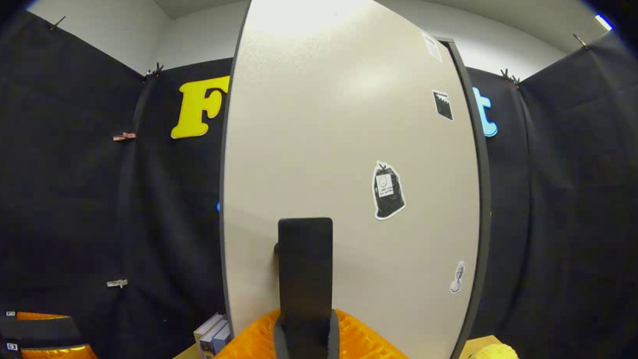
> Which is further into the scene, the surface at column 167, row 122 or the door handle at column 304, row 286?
The surface at column 167, row 122
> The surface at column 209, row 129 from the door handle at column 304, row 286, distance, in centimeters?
~92.3cm
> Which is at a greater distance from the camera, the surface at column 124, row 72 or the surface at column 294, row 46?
The surface at column 124, row 72
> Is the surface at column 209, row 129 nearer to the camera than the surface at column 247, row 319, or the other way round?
The surface at column 247, row 319
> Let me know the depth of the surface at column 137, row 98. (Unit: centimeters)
~91.3cm
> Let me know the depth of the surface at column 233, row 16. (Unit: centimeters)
~117.7cm
